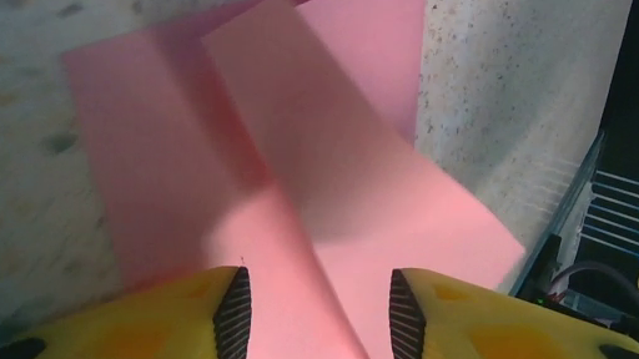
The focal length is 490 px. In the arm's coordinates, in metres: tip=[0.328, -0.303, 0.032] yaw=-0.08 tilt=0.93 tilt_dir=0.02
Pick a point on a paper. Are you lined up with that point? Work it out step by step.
Paper: pixel (288, 138)
Spot straight below the gripper: (250, 252)
Gap right in the image ≈ 0.011 m
Gap up in the image ≈ 0.024 m
Image right, in the arm's axes = (cos(yaw), sin(yaw)) = (cos(-0.08), sin(-0.08)) = (0.997, -0.080)
Image up, in the arm's axes = (-sin(yaw), cos(yaw)) = (0.080, 0.997)
Move = gap right · image right + gap up · image up = 0.011 · (0.997, -0.080) + 0.024 · (0.080, 0.997) = (0.013, 0.023) m
Target = tip + move = (0.328, -0.303) + (0.013, 0.023) = (0.341, -0.280) m
Distance to move = √(0.013² + 0.023²) = 0.026 m
Lined up (within 0.02 m)? 0.026 ≥ 0.02, so no
